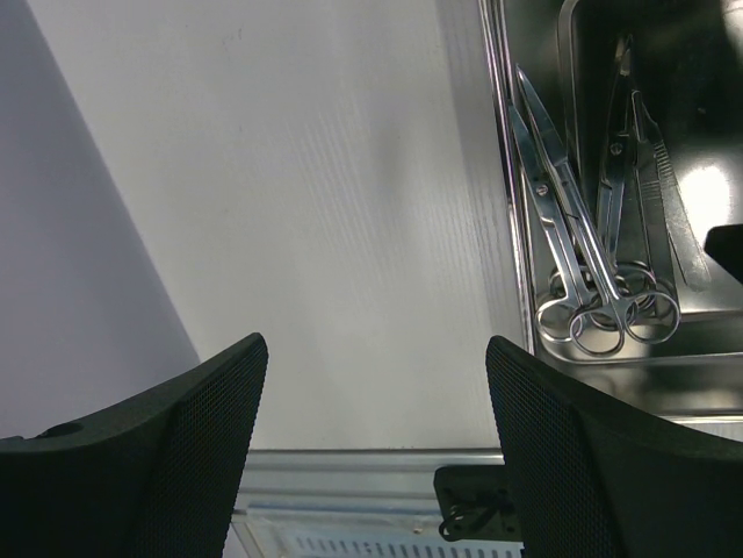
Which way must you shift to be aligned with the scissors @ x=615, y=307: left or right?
Right.
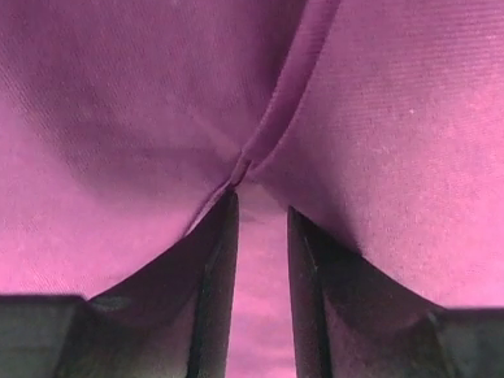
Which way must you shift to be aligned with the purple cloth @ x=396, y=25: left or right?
Right.
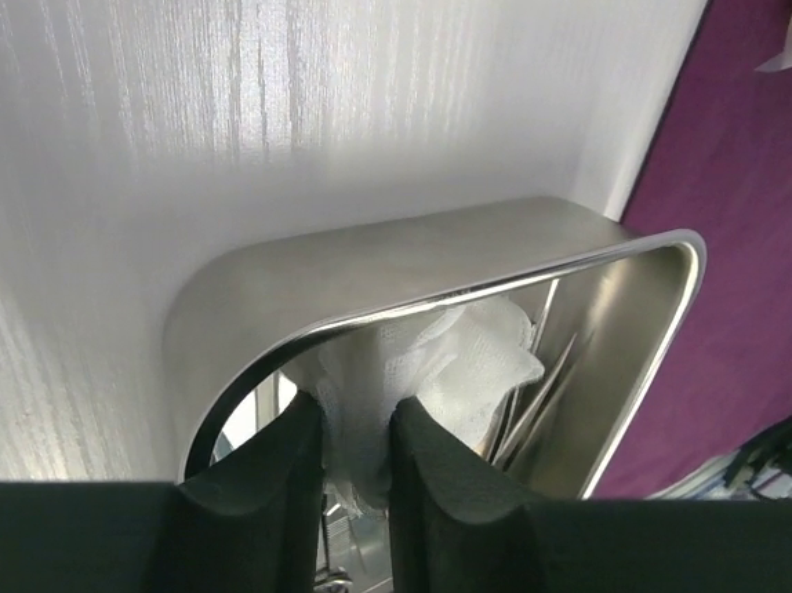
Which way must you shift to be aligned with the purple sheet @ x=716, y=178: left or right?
Right.
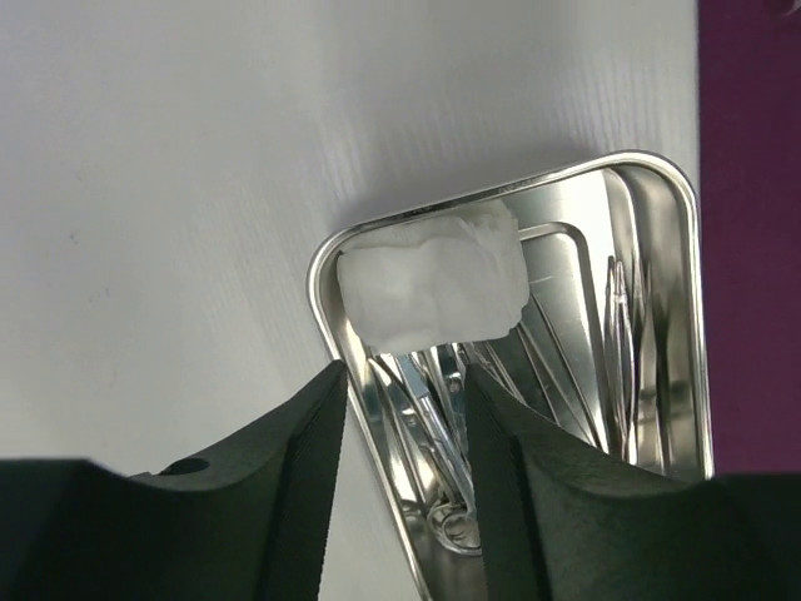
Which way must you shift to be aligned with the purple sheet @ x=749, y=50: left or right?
Right.
